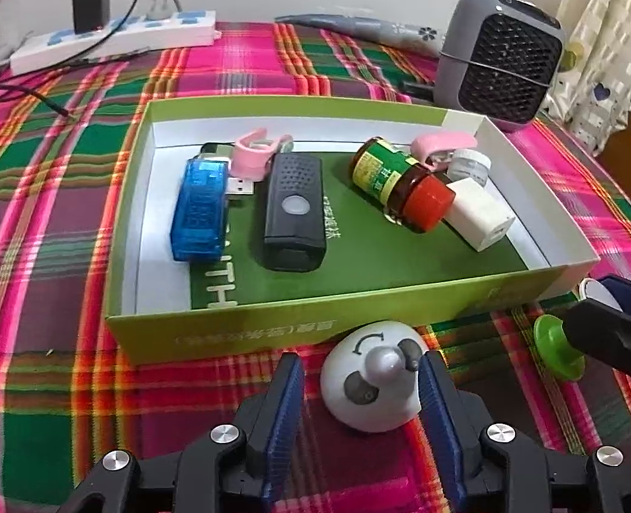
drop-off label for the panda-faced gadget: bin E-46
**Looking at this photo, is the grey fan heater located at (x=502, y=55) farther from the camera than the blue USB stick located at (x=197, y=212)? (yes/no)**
yes

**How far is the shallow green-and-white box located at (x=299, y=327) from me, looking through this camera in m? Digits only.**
0.133

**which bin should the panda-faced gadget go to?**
it should go to bin E-46.

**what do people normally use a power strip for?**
it's for plugging several electrical devices into one outlet.

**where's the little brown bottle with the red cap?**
in the green and white box lid

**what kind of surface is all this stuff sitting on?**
it's on a surface covered with a colourful plaid cloth.

